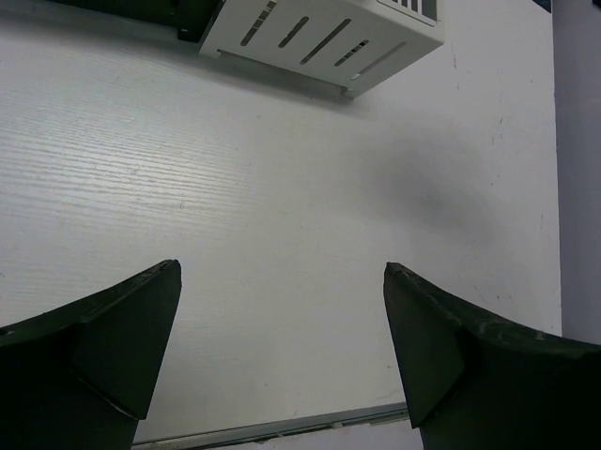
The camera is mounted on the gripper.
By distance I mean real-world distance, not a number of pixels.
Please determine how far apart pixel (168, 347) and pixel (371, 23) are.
about 32.4 cm
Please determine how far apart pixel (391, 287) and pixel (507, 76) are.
about 62.3 cm
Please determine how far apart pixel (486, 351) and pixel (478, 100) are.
about 58.7 cm
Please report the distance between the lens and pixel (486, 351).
about 6.9 cm
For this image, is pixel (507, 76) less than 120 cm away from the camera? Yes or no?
yes
